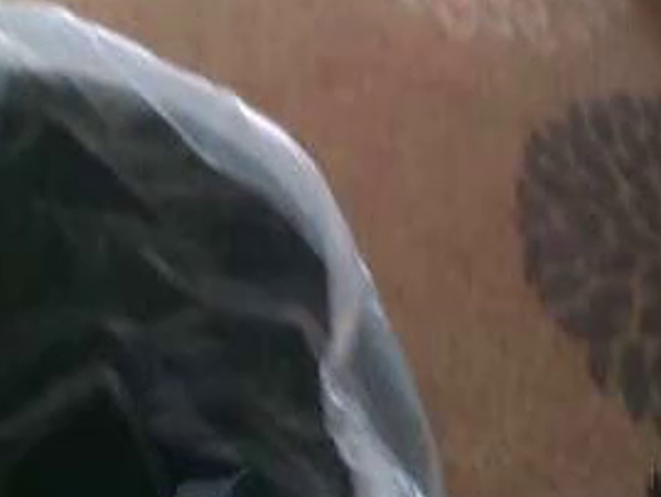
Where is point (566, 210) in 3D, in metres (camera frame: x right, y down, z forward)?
(0.202, -0.024, 0.670)

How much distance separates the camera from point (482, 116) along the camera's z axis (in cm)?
72.7

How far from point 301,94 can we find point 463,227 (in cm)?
16.9

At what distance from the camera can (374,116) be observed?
2.297ft

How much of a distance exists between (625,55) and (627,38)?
3.1 cm

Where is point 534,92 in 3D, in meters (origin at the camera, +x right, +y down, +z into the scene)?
(0.197, -0.113, 0.760)

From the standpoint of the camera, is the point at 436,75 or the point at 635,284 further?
the point at 436,75

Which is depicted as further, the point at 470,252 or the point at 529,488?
the point at 470,252

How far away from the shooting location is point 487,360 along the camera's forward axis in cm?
56.6

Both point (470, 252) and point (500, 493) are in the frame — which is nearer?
point (500, 493)

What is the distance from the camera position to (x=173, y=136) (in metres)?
0.24

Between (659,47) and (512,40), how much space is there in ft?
0.59

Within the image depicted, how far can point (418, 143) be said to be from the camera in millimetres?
690

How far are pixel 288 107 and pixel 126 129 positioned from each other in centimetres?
45.7

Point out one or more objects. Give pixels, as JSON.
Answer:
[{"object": "crinkly whitish liner", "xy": [347, 335]}]

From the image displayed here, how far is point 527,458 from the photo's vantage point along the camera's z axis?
52.5 centimetres

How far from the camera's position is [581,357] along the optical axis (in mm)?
582

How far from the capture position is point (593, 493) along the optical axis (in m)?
0.52
